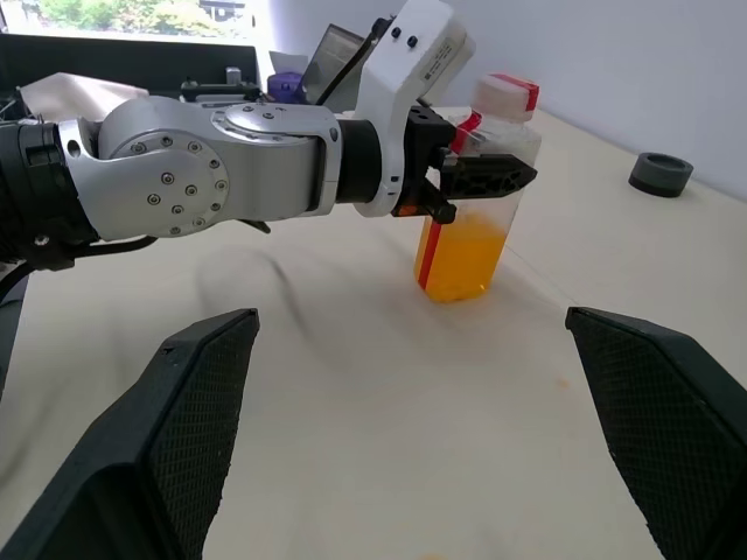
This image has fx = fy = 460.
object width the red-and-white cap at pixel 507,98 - 0.03 m.
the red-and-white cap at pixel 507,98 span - 0.04 m.
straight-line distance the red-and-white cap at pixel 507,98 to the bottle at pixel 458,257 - 0.11 m.
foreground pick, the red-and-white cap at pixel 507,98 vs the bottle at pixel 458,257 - The red-and-white cap.
